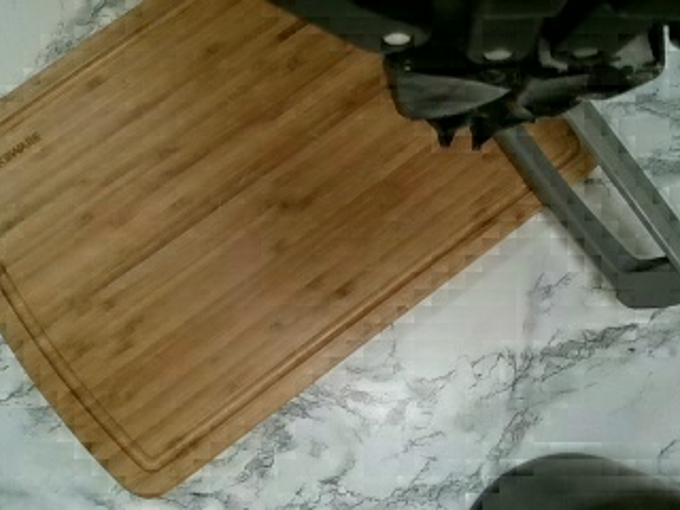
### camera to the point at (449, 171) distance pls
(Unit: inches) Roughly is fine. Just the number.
18

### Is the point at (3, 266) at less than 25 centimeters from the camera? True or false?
false

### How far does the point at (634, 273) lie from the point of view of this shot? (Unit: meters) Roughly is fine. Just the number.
0.41

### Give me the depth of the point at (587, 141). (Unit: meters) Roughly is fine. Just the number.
0.39

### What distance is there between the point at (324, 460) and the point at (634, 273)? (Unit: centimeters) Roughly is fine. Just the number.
24

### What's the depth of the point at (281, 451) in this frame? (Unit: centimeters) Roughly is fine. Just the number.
45

